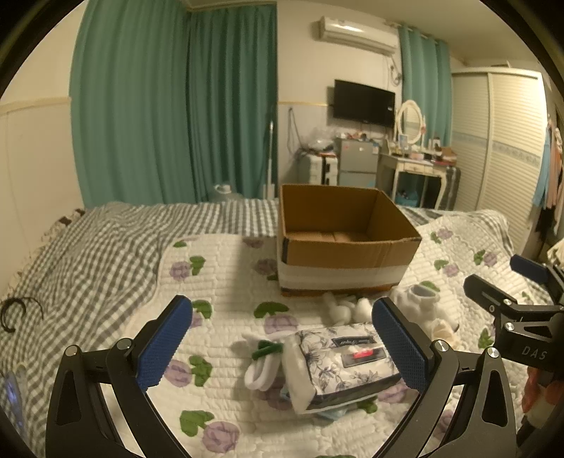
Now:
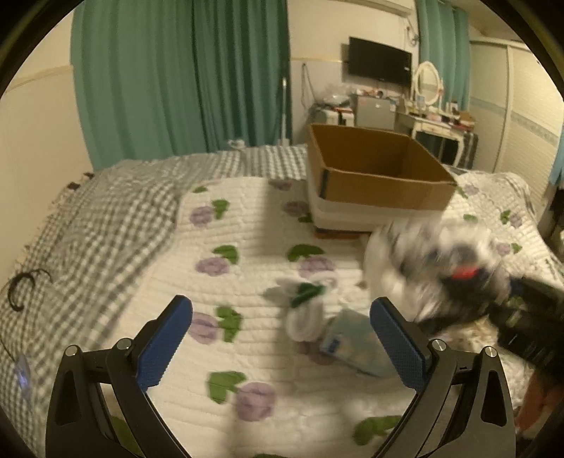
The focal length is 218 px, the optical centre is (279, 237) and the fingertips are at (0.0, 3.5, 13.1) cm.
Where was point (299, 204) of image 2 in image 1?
[268, 262]
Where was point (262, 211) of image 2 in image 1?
[234, 269]
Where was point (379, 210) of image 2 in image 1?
[340, 271]
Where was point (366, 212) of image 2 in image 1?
[326, 273]
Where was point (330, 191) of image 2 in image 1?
[290, 258]
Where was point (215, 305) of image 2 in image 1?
[189, 354]
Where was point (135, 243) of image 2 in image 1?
[120, 292]
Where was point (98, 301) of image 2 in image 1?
[87, 341]
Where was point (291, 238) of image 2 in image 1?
[258, 296]
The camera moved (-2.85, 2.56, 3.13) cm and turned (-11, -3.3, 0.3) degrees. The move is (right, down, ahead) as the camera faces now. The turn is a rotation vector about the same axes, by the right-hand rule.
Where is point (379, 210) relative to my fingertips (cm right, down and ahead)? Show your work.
Same point in image 1: (340, 271)
Lens distortion: too large to triangulate
Depth: about 25.7 cm
Right of the camera: about 12.9 cm
Down from the camera: about -3.4 cm
Offset = (right, down, depth) - fingertips = (12.9, -3.4, 25.7) - (0.0, 3.5, 13.1) = (12.9, -6.9, 12.6) cm
Between the fingers? no
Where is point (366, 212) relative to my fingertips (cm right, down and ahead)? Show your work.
Same point in image 1: (326, 273)
Lens distortion: too large to triangulate
Depth: about 26.1 cm
Right of the camera: about 11.0 cm
Down from the camera: about -3.2 cm
Offset = (right, down, depth) - fingertips = (11.0, -3.2, 26.1) - (0.0, 3.5, 13.1) = (11.0, -6.7, 13.0) cm
Between the fingers? no
